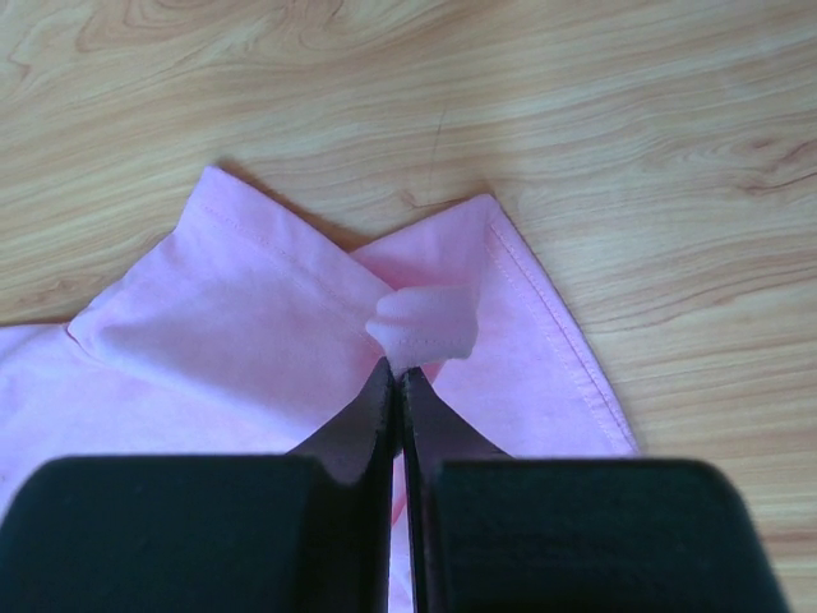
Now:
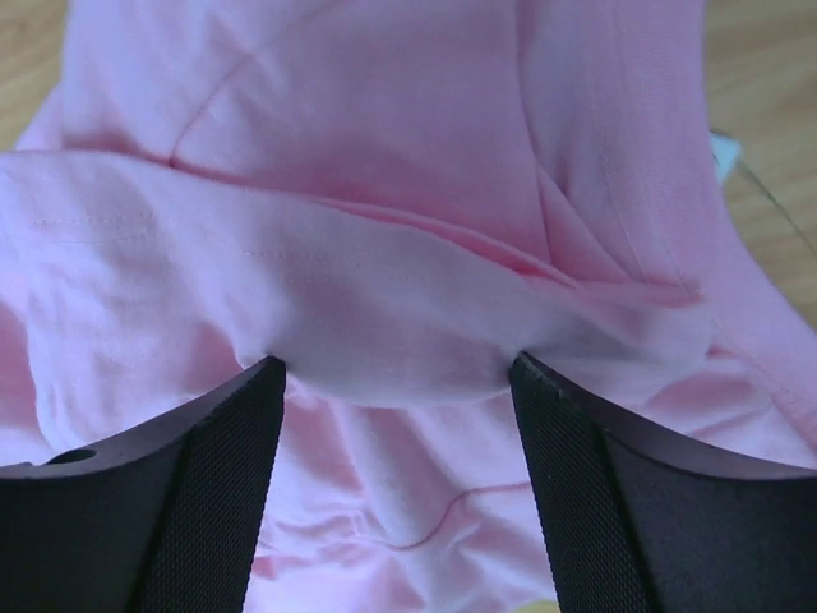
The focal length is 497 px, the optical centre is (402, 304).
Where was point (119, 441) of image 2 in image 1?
on the gripper
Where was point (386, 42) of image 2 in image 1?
[299, 307]
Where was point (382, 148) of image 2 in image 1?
[298, 359]
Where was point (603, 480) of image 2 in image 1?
on the gripper
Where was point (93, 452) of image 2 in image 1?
on the gripper
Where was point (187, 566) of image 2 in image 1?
on the gripper
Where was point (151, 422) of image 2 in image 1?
on the gripper
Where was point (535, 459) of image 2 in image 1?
on the gripper
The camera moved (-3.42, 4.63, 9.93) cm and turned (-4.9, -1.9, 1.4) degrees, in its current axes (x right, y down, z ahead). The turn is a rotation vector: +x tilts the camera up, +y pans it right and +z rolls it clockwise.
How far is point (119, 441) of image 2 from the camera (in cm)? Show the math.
Same point in image 1: it moves with the camera, so can't triangulate
Depth by eye ≈ 8.4 cm
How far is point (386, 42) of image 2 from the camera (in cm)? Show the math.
Same point in image 1: (299, 307)
Lens distortion: small
Without the rotation = (299, 307) rotated by (4.9, 1.9, -1.4) degrees = (315, 267)
Disparity in y = 267 - 42 = 225 px
Pixels from centre = 267 - 304 = -37 px
Depth = (focal length · move down - pixels from centre · move ahead) / disparity = (497 · 4.63 - (-37) · 9.93) / 225 = (2301.11 - (-367.41)) / 225 = 2668.52 / 225 = 11.9 cm
